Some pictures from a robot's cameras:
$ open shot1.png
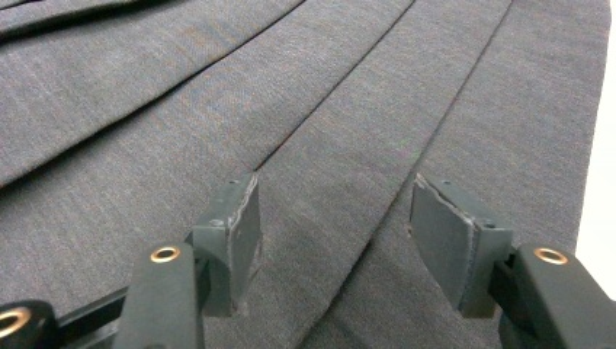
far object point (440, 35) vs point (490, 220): point (440, 35)
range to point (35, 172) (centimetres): 14.0
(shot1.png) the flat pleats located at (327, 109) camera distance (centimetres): 15.1
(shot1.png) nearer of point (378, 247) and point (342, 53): point (378, 247)
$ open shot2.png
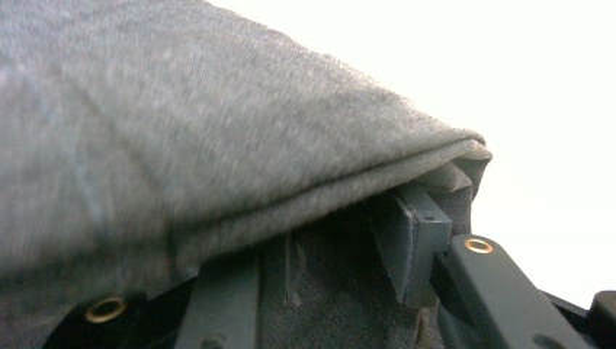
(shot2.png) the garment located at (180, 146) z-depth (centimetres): 6.4
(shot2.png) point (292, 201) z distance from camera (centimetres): 6.4
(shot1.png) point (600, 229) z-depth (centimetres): 12.1
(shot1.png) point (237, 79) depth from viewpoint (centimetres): 16.1
